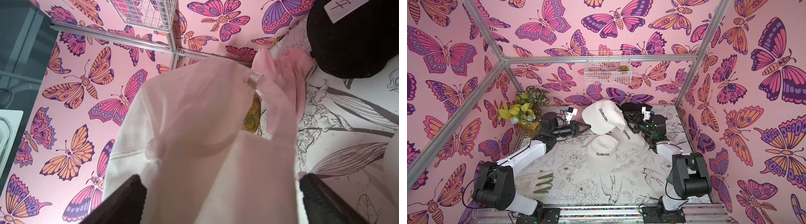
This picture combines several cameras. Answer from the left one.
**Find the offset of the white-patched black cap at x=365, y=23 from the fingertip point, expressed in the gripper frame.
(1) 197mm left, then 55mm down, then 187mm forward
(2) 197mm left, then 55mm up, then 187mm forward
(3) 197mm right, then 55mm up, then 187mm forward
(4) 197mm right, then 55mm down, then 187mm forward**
3

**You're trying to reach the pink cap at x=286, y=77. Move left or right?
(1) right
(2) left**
1

